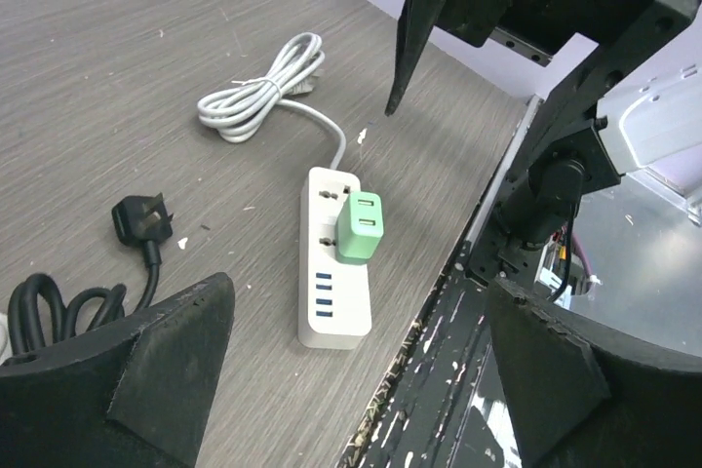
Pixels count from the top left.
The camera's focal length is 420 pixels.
**Question:** Which way do you shift the gripper sideways to narrow the gap between it and the white socket strip?
**Answer:** left

**Question:** When the white socket strip is moved to the teal plug, is the motion up or down in the image?
**Answer:** up

